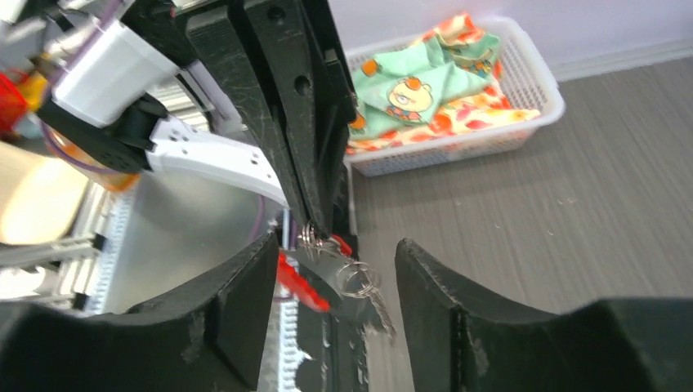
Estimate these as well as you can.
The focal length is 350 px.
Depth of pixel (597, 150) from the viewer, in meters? 0.557 m, roughly.
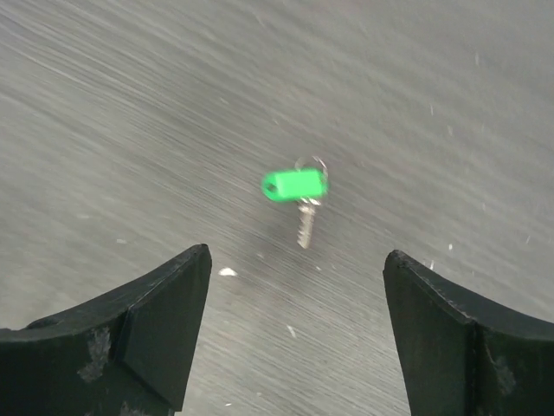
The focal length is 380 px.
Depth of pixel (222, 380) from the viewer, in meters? 0.276 m, roughly.
